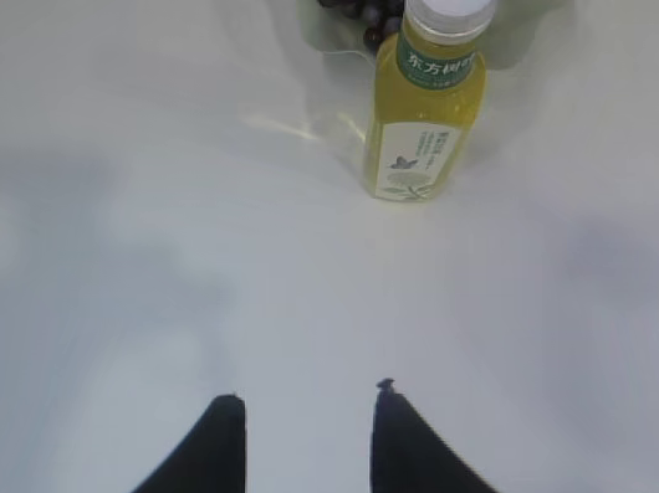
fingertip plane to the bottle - 8.7 inches
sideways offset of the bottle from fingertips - Right 2.4 inches
